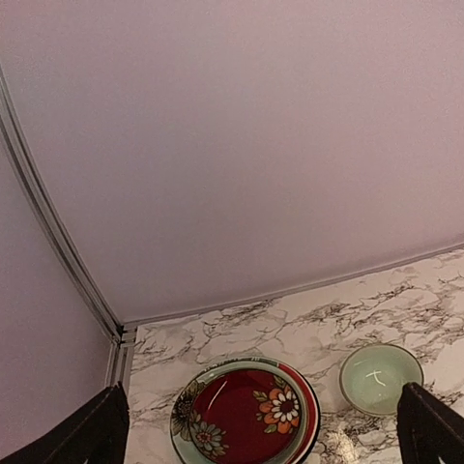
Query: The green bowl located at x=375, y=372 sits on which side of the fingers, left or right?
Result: right
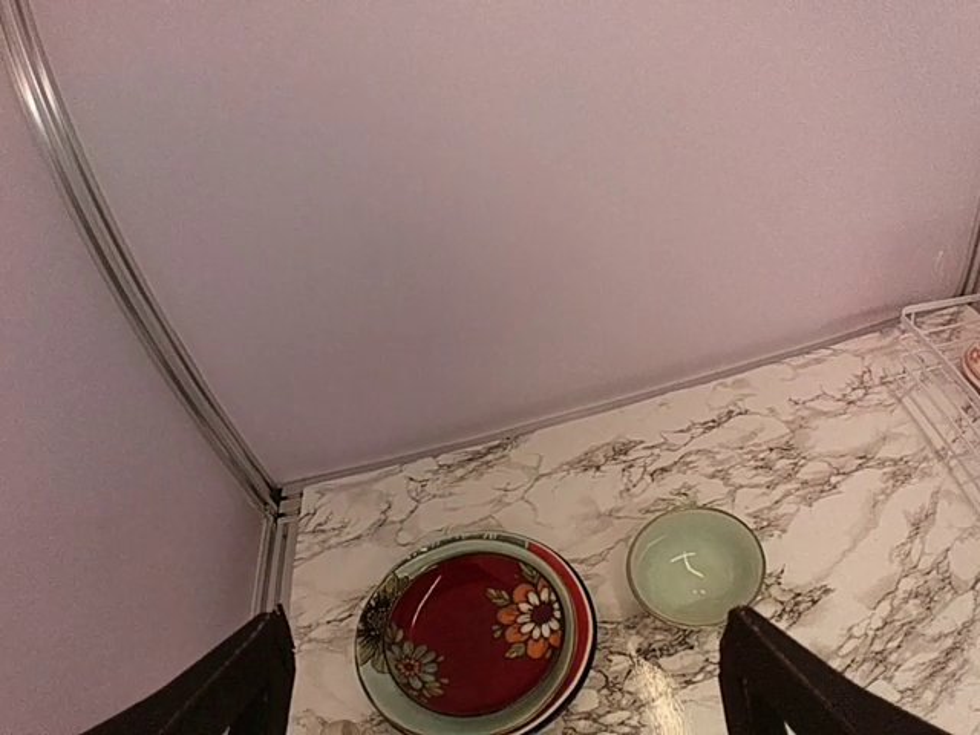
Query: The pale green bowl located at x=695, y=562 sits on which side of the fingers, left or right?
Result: right
